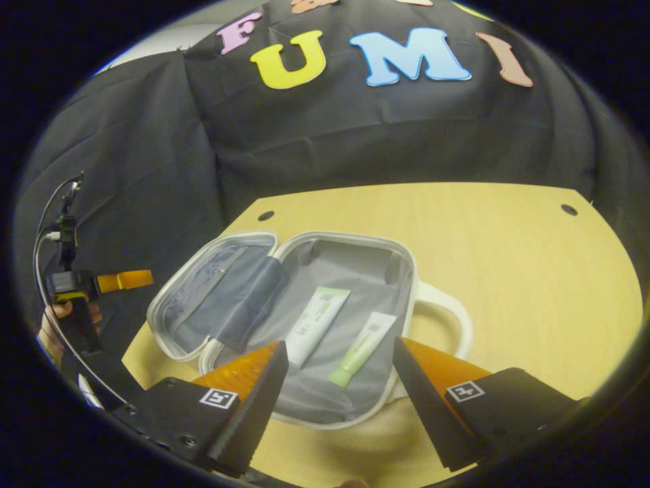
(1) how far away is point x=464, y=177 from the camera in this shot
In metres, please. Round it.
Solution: 0.59 metres
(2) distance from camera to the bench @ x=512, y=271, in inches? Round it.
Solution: 10 inches
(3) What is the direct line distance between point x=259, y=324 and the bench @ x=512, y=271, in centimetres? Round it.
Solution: 41 centimetres
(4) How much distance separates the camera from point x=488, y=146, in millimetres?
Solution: 480 millimetres
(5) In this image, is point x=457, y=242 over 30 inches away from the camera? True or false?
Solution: false
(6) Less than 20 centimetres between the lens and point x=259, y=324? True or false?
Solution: false
